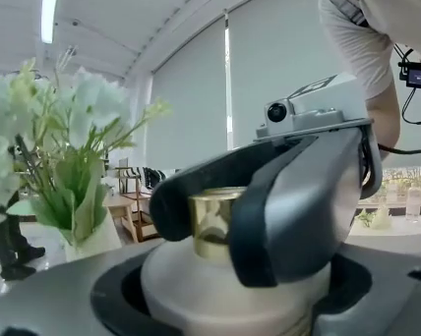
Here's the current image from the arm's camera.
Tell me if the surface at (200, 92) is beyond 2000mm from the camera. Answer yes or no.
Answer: No
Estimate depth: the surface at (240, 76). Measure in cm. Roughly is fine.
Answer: 118cm
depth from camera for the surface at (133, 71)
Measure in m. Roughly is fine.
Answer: 2.68m
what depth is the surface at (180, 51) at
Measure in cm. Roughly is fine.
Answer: 192cm
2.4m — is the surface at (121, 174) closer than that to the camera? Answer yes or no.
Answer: Yes
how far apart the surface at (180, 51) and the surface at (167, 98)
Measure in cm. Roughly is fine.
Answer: 78cm
